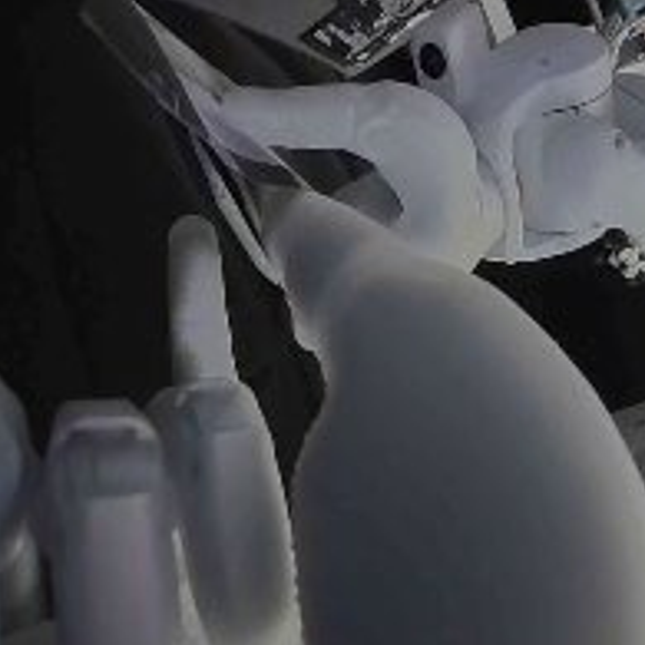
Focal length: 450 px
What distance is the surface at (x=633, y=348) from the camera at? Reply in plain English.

That's 95.7 in.

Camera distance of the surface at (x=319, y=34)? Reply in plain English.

Its depth is about 19.8 in.

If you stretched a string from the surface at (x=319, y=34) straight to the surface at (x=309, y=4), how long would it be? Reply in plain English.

The distance is about 2.5 in.

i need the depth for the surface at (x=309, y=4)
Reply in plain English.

It's about 17.3 in away.

